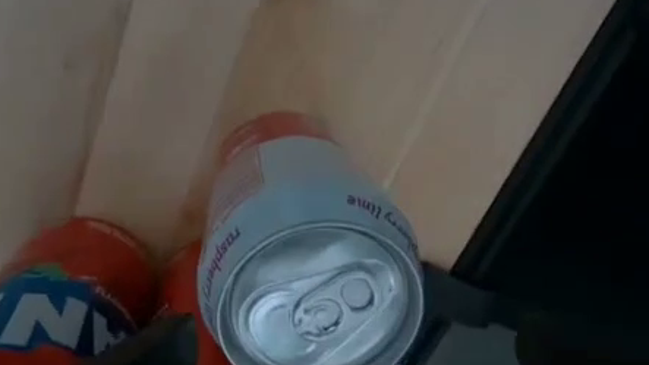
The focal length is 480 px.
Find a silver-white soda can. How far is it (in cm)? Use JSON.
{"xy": [311, 283], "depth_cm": 12.1}
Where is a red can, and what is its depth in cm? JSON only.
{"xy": [63, 304], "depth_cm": 16.3}
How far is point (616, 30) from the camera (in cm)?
22.5
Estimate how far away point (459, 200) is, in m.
0.254
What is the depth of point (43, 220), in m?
0.229
